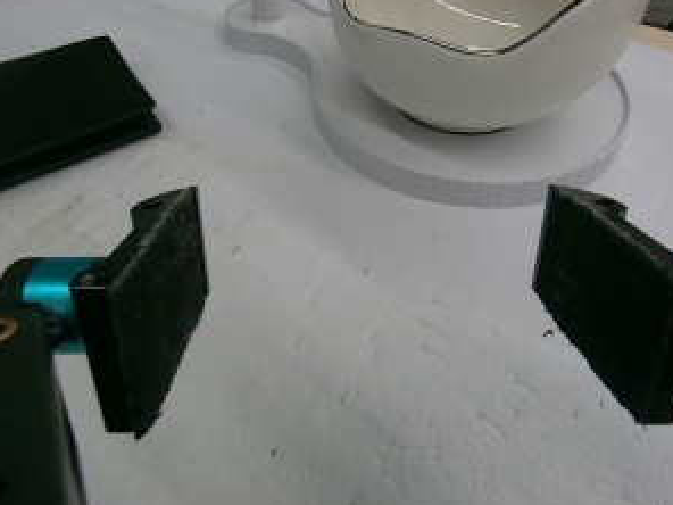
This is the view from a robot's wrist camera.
(1) From this vantage point, how far off is the white base plate at pixel (485, 153) in inches? A rough figure will do. Answer in a sentence. Answer missing if you can't see it.
Solution: The distance from the camera to the white base plate at pixel (485, 153) is 9 inches.
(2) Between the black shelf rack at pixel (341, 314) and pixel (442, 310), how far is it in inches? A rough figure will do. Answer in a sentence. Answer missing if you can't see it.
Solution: missing
(3) depth of pixel (230, 276)
Answer in inches. A rough figure will do. Answer in a sentence.
Solution: Measured from the camera, pixel (230, 276) is 8 inches away.
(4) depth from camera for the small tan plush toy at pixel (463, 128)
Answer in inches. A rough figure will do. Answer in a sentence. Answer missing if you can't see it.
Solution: missing
